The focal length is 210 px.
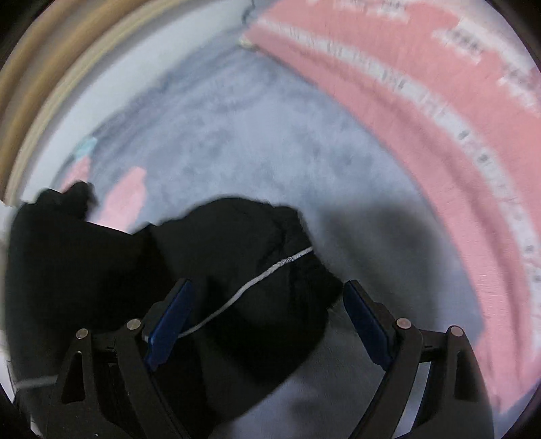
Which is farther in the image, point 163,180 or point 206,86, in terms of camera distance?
point 206,86

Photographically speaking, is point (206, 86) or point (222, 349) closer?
point (222, 349)

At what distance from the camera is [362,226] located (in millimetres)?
143

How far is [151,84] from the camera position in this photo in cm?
40.6

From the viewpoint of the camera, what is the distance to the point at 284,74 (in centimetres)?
24.9

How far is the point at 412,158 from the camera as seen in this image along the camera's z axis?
0.128 metres

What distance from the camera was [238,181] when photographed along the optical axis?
0.650 feet

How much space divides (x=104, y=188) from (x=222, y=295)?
359 mm

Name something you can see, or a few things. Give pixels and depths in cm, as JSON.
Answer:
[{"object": "bunched sleeve", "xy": [256, 270], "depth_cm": 15.2}]

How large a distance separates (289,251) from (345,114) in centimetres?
14.8

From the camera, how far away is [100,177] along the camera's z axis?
0.344 m

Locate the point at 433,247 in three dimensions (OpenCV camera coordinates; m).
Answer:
(0.120, 0.017, 0.117)

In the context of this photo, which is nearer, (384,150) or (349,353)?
(349,353)

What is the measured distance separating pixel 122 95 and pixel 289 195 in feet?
2.168

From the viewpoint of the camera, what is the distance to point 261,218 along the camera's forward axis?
0.167 metres

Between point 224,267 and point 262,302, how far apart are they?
42 mm

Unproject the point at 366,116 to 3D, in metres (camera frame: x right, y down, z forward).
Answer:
(0.088, -0.098, 0.156)

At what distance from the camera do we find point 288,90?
0.230m
